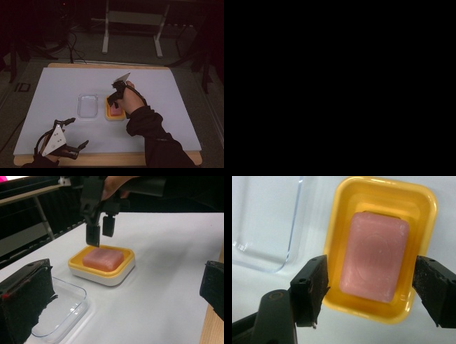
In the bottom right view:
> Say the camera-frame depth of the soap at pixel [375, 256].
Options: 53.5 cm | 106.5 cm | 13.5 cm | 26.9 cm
13.5 cm
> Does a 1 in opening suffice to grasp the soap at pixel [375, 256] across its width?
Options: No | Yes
No
